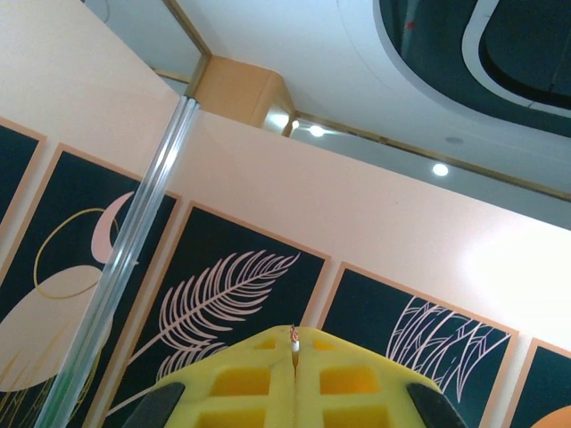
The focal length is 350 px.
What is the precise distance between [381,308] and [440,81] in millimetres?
2179

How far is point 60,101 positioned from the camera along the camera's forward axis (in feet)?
1.720

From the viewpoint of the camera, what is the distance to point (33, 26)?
454mm

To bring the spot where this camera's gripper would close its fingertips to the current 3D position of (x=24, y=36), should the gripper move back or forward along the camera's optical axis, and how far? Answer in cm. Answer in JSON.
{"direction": "forward", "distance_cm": 35.6}

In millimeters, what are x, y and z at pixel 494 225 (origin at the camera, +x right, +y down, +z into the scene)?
(382, 17, 633)

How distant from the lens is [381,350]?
2.140ft

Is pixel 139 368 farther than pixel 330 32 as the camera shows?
No

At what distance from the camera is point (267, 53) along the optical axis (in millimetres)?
2737

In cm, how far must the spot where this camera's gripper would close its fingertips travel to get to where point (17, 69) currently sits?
55.0

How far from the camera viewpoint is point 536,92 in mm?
1967

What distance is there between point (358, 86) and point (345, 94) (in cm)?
21.7

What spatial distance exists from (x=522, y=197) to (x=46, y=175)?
3623mm

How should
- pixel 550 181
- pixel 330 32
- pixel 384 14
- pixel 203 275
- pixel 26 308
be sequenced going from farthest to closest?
pixel 550 181
pixel 330 32
pixel 384 14
pixel 203 275
pixel 26 308

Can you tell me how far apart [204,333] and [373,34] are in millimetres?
1963

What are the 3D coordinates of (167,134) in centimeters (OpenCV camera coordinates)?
(-25.7, -18.0, 77.5)

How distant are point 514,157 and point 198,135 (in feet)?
9.428

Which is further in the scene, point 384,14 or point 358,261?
point 384,14

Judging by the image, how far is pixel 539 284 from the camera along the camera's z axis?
60.8 cm

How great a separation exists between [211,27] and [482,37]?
6.201 feet

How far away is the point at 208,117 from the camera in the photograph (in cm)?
78.9

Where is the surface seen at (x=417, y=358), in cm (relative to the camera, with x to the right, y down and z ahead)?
(24.3, 26.0, 63.8)

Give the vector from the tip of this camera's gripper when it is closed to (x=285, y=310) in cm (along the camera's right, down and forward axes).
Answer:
(0.3, 15.3, 60.5)

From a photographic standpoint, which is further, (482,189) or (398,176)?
(482,189)

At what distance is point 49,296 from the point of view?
641mm

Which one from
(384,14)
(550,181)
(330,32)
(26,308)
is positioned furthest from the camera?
(550,181)

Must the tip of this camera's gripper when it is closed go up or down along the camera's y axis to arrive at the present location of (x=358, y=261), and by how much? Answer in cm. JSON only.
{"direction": "down", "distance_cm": 5.4}

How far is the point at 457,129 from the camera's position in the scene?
2736mm
